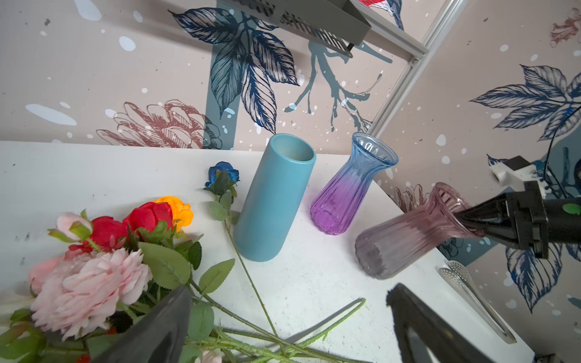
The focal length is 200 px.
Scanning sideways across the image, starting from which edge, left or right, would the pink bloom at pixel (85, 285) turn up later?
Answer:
right
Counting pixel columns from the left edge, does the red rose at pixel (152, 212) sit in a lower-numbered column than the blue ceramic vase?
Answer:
yes
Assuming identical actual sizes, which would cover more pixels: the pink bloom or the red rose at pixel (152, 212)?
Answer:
the pink bloom
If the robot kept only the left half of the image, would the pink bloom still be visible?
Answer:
yes
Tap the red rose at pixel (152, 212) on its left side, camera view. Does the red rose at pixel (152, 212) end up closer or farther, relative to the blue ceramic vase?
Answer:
closer
